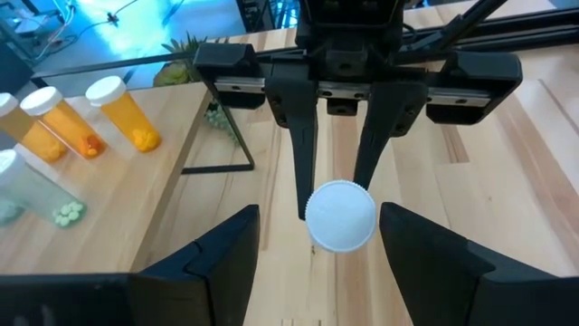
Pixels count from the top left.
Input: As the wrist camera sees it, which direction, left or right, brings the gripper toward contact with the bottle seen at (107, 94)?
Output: Left
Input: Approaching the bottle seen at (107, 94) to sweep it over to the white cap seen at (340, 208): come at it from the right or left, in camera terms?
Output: Left
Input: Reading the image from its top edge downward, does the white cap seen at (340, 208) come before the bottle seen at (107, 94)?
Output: No
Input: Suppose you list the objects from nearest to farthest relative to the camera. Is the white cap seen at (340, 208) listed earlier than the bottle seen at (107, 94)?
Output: Yes
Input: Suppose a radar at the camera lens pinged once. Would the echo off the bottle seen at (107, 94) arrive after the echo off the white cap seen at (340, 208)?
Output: Yes
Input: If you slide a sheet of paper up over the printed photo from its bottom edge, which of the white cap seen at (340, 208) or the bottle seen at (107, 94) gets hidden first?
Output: The white cap
